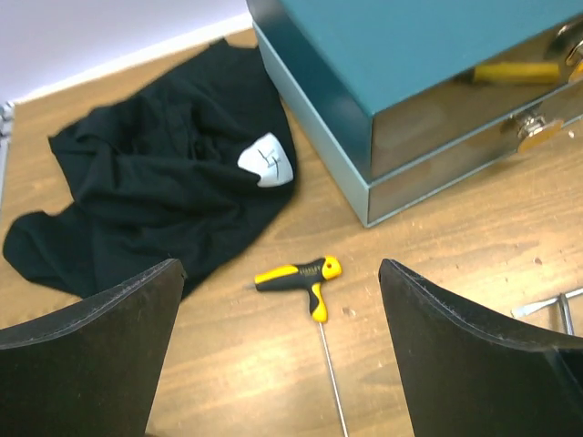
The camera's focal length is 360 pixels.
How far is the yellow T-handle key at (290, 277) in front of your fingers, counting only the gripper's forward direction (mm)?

Estimated 85 mm.

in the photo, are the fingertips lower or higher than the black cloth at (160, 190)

The fingertips are lower in the photo.

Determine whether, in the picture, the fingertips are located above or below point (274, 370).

In the picture, the fingertips are above point (274, 370).

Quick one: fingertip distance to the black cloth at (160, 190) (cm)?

19.5 cm in a straight line.

